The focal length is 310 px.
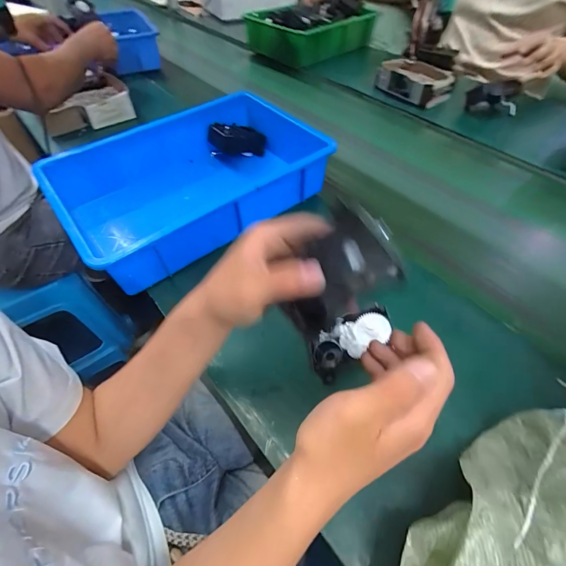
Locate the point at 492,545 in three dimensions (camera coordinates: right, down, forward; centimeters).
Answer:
(15.7, 19.7, 23.3)

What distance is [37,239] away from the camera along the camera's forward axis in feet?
2.338

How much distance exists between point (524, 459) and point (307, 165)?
1.441ft

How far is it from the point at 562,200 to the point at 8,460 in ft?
2.776

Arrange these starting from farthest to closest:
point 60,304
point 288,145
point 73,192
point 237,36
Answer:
point 237,36, point 60,304, point 288,145, point 73,192

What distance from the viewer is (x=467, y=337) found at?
15.97 inches

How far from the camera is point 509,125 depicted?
2.603 feet

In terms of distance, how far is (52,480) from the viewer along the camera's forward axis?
0.262m

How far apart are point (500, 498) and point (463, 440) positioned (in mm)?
77

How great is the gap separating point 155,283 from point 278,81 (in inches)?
31.68

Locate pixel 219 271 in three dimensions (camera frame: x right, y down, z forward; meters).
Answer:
(-0.056, -0.010, 0.273)

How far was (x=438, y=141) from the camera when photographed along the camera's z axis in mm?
707

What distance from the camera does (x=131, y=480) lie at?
14.77 inches

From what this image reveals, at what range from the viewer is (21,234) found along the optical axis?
0.704 meters

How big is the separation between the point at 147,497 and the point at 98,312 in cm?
73.9

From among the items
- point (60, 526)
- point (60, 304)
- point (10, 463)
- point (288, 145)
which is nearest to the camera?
point (10, 463)

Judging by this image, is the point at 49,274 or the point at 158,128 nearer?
the point at 158,128

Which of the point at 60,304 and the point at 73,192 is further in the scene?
the point at 60,304

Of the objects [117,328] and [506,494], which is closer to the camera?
[506,494]

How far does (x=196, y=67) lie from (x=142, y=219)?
2.364 ft

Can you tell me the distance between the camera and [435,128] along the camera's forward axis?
0.740 m

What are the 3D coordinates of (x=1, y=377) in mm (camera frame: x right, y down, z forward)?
(-235, 79, 260)

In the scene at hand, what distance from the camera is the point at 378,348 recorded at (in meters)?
0.270
